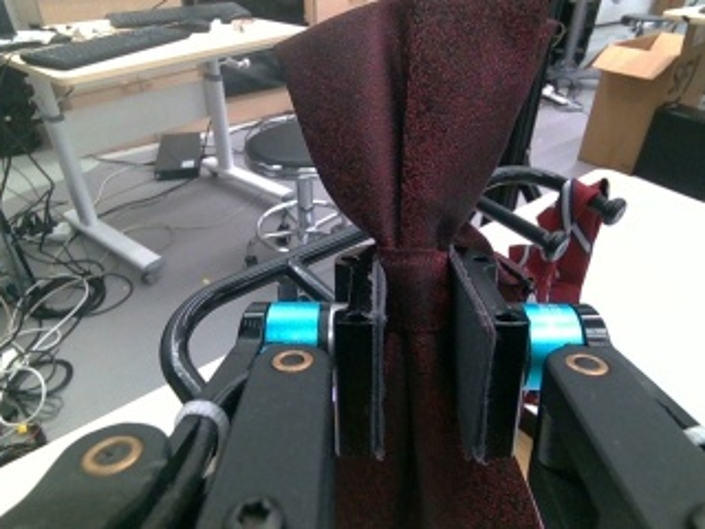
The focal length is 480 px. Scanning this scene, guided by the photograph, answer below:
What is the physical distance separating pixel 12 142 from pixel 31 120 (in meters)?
0.136

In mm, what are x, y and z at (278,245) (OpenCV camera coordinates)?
(-248, -64, 1631)

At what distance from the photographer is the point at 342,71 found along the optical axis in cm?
9.0

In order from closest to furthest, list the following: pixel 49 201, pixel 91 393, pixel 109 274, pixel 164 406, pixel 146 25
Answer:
pixel 164 406 < pixel 91 393 < pixel 146 25 < pixel 109 274 < pixel 49 201

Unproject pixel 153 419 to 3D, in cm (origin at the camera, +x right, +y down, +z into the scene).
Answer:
(-14.5, 11.3, 35.2)

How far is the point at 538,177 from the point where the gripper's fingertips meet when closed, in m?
0.142

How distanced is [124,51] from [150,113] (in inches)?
19.71

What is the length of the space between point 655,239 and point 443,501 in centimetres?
56.2

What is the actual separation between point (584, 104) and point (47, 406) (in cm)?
318.0

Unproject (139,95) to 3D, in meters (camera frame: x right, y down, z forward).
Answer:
(-0.722, -0.574, 1.641)

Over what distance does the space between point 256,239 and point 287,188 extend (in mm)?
330

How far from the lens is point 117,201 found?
6.345 ft

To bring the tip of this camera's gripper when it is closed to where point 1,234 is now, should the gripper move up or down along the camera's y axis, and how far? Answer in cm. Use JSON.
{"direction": "up", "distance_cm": 8.8}

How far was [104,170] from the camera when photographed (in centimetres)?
216.4

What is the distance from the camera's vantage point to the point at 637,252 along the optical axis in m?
0.511

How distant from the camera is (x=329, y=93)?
0.092 meters

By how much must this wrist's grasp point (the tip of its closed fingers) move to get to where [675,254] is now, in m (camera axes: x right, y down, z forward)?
(0.338, -0.018, 0.393)

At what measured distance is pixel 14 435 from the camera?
1.071 m

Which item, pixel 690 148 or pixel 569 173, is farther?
pixel 569 173

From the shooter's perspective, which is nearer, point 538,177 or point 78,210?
point 538,177

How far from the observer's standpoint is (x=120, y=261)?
1.603 m

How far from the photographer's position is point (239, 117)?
261.8 cm

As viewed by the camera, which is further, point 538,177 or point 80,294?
point 80,294

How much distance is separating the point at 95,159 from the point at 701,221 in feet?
7.780

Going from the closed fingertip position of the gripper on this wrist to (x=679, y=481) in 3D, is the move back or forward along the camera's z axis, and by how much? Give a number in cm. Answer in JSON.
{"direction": "back", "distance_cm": 6.7}

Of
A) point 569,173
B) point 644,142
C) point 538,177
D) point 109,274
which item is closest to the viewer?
point 538,177

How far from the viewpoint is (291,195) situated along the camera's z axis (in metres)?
1.852
